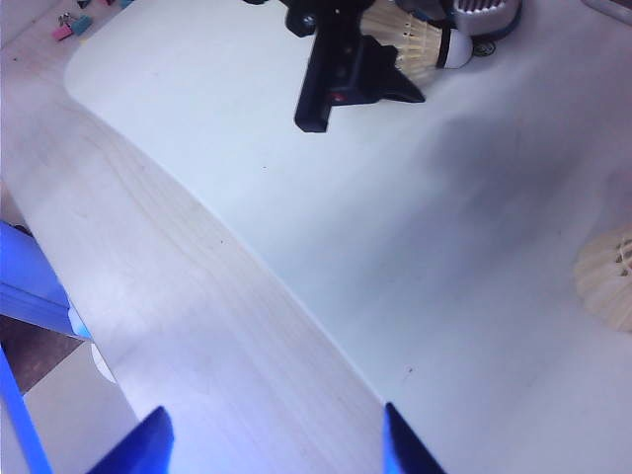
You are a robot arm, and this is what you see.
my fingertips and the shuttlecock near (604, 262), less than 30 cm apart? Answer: Yes.
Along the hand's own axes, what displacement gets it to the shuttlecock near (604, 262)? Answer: Right 16.2 cm, down 6.1 cm and forward 14.6 cm.
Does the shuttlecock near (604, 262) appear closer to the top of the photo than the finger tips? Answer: Yes.
